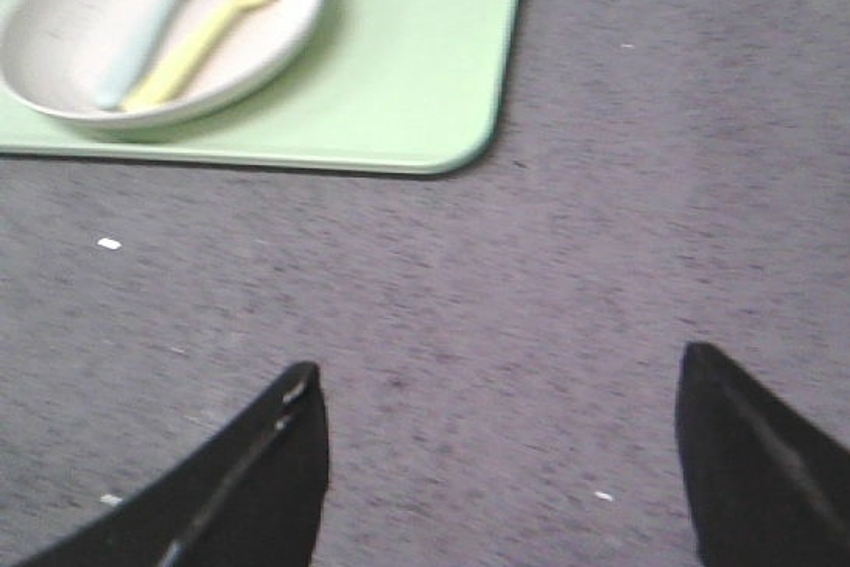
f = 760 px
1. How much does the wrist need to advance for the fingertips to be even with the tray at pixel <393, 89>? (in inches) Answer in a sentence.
The forward offset of the tray at pixel <393, 89> from the gripper's fingertips along the gripper's pointing direction is 13.3 inches.
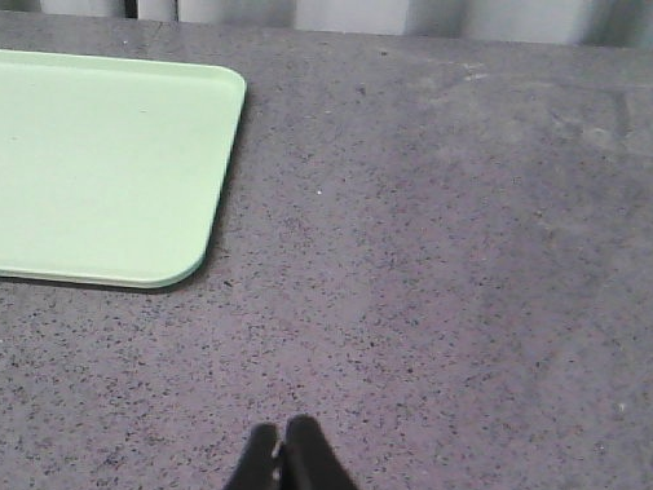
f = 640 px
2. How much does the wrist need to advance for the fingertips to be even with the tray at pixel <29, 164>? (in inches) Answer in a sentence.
The forward offset of the tray at pixel <29, 164> from the gripper's fingertips along the gripper's pointing direction is 15.0 inches.
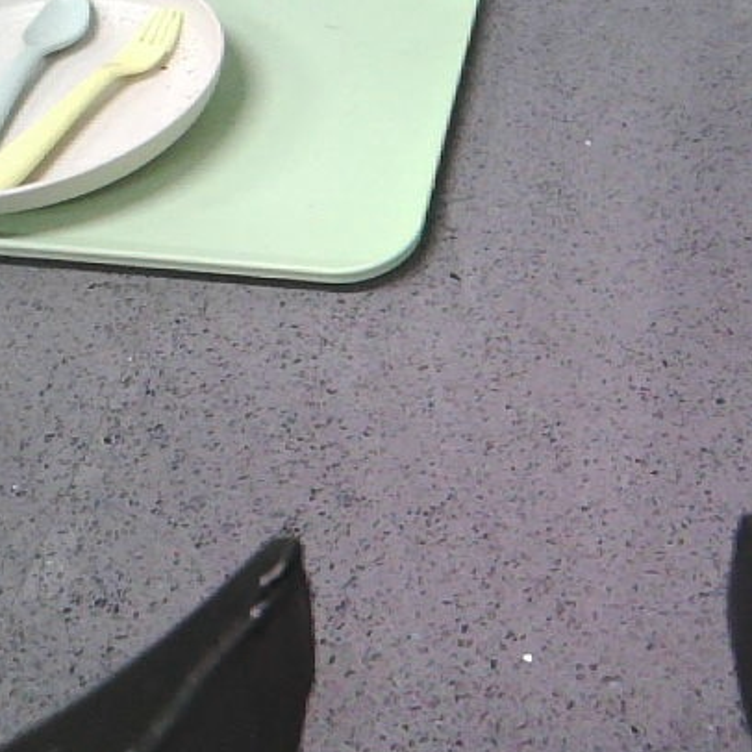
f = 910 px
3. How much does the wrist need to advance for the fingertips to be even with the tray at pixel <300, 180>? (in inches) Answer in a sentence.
The forward offset of the tray at pixel <300, 180> from the gripper's fingertips along the gripper's pointing direction is 13.2 inches.
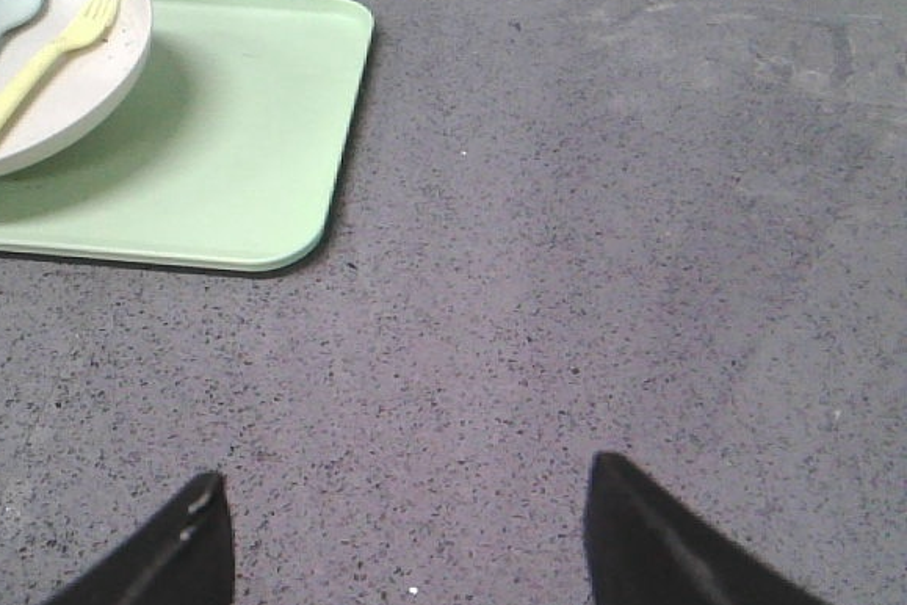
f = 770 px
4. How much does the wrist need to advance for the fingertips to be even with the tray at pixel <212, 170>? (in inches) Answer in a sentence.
The forward offset of the tray at pixel <212, 170> from the gripper's fingertips along the gripper's pointing direction is 13.7 inches.
